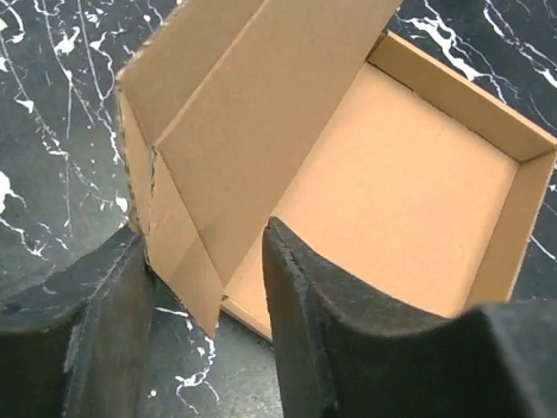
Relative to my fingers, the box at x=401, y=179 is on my right.
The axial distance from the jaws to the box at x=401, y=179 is 108 millimetres.
